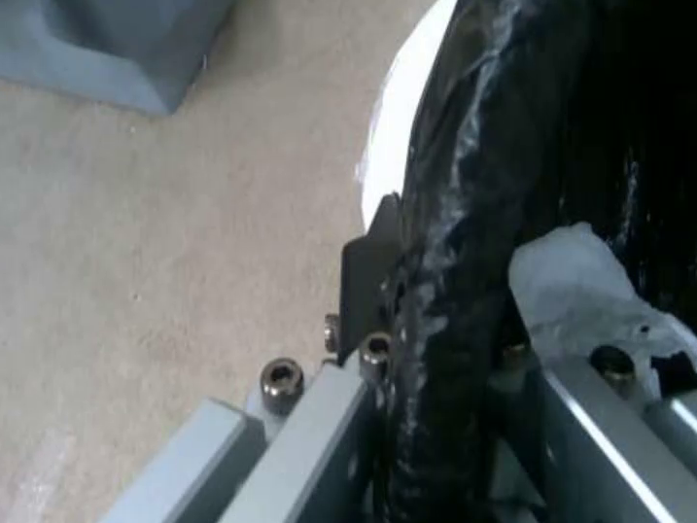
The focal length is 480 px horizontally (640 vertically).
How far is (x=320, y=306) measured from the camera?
50.6 cm

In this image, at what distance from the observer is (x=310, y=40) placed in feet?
2.14

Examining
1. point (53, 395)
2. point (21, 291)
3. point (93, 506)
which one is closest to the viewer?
point (93, 506)

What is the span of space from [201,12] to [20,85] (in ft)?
1.29

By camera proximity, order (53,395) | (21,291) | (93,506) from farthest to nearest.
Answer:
1. (21,291)
2. (53,395)
3. (93,506)

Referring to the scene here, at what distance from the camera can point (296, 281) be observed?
525mm

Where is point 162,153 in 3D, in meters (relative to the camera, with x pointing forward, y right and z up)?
(0.653, -0.257, 0.113)

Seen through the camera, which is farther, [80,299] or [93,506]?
[80,299]

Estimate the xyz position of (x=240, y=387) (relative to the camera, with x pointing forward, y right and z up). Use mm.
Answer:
(499, -112, -98)

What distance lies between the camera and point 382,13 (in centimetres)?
63.2

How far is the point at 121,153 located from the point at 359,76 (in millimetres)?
354

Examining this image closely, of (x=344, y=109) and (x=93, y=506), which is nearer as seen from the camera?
(x=93, y=506)

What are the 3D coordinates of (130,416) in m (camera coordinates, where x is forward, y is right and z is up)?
(0.523, -0.238, -0.127)

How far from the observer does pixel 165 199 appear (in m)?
0.62

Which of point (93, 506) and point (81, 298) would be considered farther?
point (81, 298)

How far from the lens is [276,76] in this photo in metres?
0.65

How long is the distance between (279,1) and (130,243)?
0.34 meters

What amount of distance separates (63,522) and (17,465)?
0.305ft

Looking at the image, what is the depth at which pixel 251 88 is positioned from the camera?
2.135 ft

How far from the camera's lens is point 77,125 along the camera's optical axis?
728 mm

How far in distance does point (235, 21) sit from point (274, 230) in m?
0.30

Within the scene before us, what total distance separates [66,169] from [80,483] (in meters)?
0.36

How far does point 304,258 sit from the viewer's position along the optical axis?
20.97 inches
